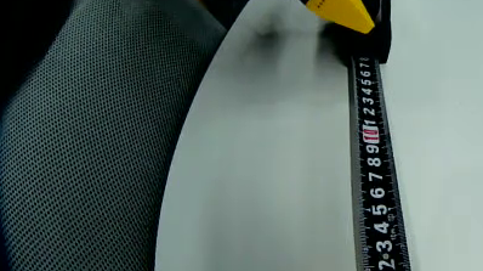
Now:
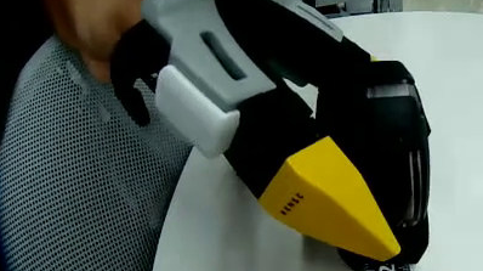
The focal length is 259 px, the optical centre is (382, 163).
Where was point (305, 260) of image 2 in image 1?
[315, 67]
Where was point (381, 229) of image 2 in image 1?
[363, 6]
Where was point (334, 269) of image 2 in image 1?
[334, 68]
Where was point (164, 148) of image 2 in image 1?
[204, 36]
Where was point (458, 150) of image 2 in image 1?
[419, 18]
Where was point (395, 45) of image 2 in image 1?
out of view
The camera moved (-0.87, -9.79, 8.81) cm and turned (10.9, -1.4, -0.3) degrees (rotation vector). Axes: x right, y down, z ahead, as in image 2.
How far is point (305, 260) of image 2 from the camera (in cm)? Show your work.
In image 1: (315, 67)
Lens distortion: too large to triangulate
Depth by eye ≈ 13.5 cm
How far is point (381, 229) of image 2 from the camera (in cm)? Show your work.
In image 1: (363, 6)
Lens distortion: too large to triangulate
Depth by eye ≈ 8.3 cm
